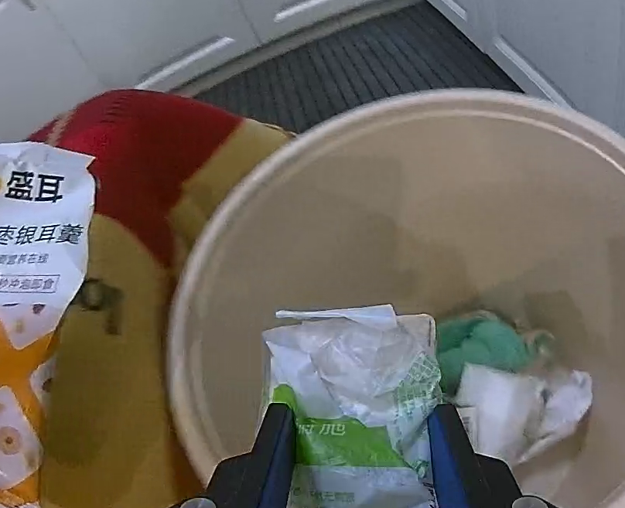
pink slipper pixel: Pink slipper not found.
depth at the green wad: 39 cm.
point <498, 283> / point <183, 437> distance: 29 cm.
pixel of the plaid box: No plaid box in this image.
